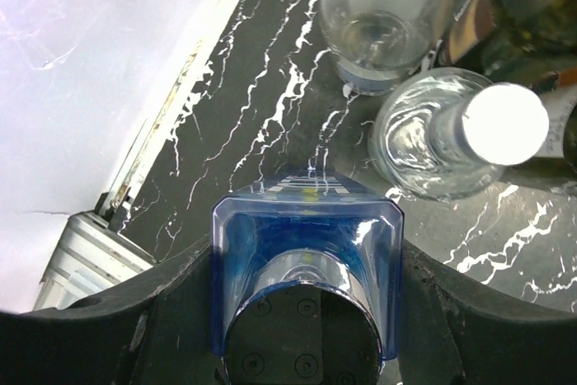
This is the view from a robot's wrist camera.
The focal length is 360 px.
A grasp on the silver cap requires a jaw opening of about 3.2 centimeters.
The distance from the blue bottle located at (307, 230) to the silver cap located at (504, 115) is 9.4 centimeters.
The photo places the silver cap at a depth of 14.0 centimeters.
The camera is separated from the blue bottle by 11.0 centimeters.
